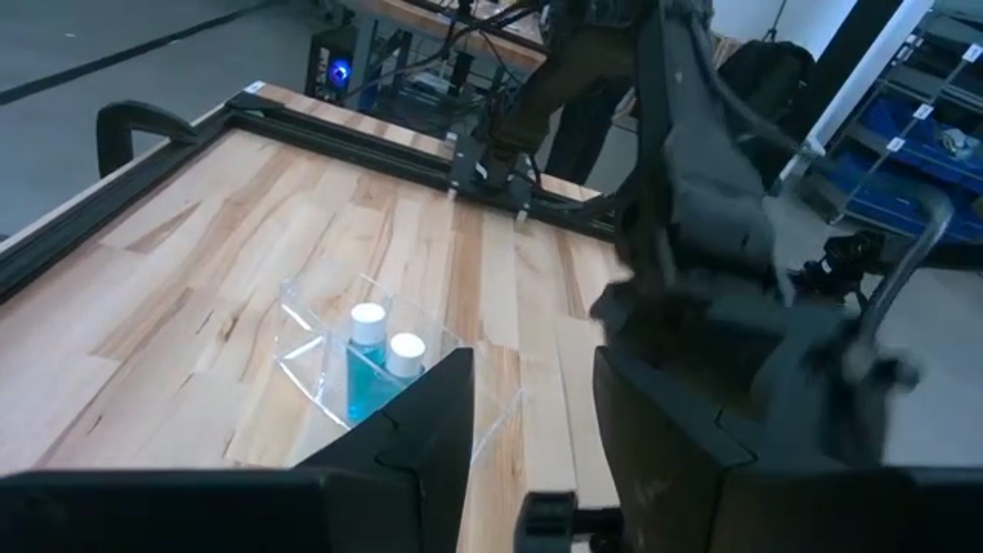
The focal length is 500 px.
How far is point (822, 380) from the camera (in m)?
0.18
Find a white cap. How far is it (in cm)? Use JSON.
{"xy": [407, 347], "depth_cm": 32.3}
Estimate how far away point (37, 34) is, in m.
2.46
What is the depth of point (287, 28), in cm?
376.0
